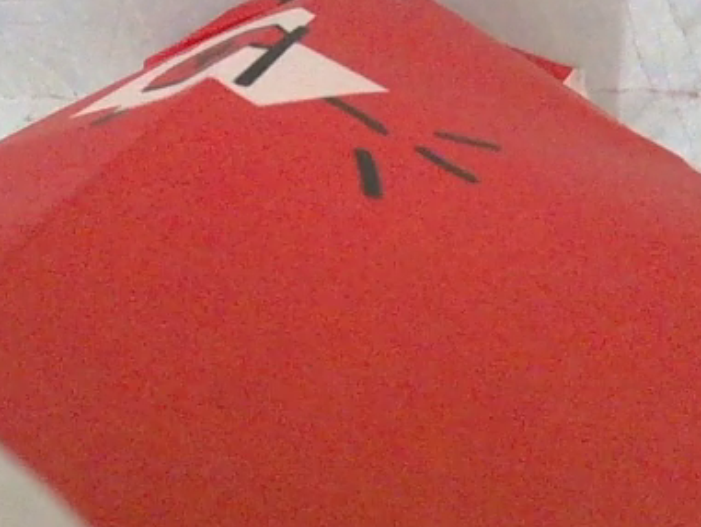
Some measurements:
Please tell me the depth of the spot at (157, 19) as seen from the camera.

17.8 centimetres

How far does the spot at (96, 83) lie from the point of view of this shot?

18.8 centimetres

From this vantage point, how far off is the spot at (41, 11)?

18.0 centimetres

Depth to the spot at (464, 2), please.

16.7 centimetres

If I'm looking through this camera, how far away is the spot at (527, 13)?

16.7 centimetres

